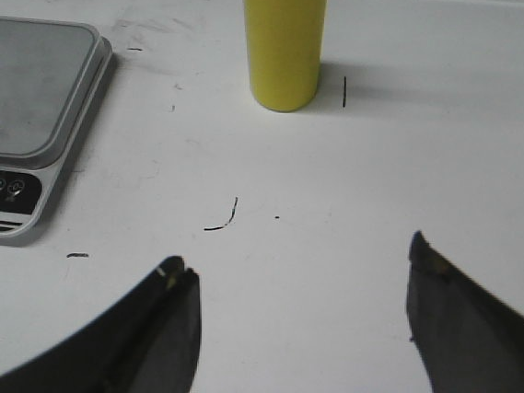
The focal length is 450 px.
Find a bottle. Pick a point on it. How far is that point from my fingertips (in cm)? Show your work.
Where the fingertips would meet: pixel (303, 285), depth ≈ 11.7 cm
Bottle: pixel (284, 28), depth ≈ 32.0 cm
Ahead = object depth - fingertip depth = 32.0 - 11.7 = 20.3 cm
Right of the fingertips ≈ -0.9 cm
Down from the fingertips ≈ -12.5 cm
Total distance = sqrt(ahead^2 + right^2 + down^2) = sqrt(20.3^2 + (-0.9)^2 + (-12.5)^2) = 23.9 cm
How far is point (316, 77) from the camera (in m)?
0.403
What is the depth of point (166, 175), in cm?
37.3
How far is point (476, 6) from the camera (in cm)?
49.9
